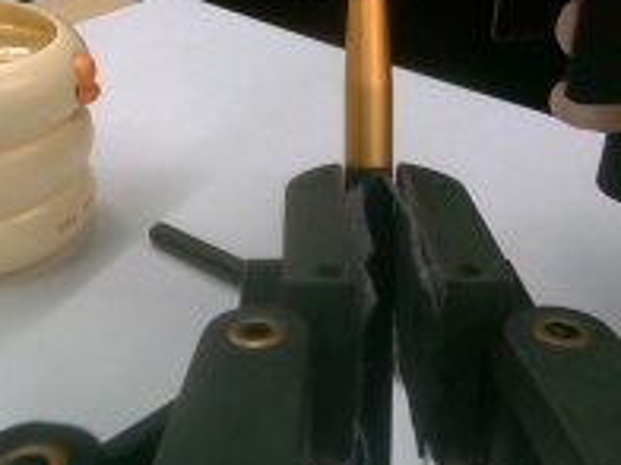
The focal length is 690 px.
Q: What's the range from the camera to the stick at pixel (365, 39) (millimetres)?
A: 94 mm.
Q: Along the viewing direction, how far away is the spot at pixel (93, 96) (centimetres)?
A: 28.7 cm.
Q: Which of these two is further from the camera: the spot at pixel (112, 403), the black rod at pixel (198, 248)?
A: The black rod at pixel (198, 248).
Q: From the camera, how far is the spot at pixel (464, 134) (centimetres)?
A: 48.2 cm.
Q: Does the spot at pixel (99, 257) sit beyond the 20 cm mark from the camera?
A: Yes.
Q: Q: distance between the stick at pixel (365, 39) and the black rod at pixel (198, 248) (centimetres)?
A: 24.3 cm.
